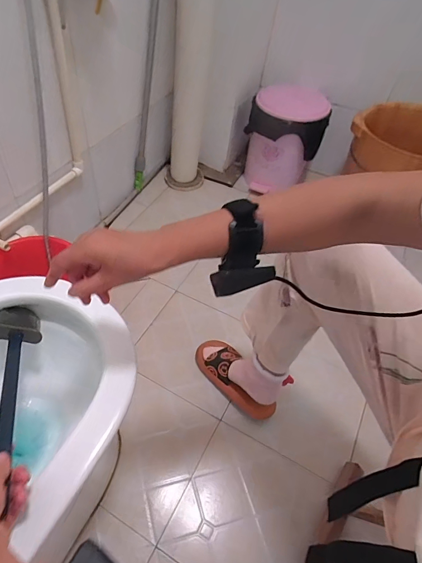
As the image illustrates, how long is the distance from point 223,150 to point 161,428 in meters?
1.146

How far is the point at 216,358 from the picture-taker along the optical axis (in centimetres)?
89.3

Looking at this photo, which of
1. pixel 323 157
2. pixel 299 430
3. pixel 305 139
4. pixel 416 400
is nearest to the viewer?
pixel 416 400

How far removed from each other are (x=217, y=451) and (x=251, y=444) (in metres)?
0.081

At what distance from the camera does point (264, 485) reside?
2.515 feet

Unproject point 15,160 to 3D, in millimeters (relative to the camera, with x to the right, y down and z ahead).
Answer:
(-480, -294, 820)

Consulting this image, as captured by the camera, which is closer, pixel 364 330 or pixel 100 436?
pixel 100 436

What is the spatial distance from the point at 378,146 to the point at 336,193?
966 millimetres

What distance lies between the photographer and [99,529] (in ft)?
2.121

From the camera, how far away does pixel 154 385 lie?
2.852ft

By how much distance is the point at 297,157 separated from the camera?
1431mm

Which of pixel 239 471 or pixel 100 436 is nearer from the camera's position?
pixel 100 436

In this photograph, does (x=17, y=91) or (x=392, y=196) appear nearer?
(x=392, y=196)

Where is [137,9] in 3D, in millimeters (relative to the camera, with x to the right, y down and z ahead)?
(-209, -740, 991)

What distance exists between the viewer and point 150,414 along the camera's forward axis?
2.676ft

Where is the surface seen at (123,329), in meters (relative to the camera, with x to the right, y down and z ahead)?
(-0.139, 0.077, 0.531)

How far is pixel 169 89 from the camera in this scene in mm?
1390

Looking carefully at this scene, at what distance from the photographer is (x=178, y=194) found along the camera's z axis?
1.421m

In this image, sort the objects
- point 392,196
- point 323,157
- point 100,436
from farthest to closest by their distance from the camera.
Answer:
1. point 323,157
2. point 100,436
3. point 392,196

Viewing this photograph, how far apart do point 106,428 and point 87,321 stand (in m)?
0.180

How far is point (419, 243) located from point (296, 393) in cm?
61.0

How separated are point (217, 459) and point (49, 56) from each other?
1010 mm

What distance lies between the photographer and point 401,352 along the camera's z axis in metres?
0.486
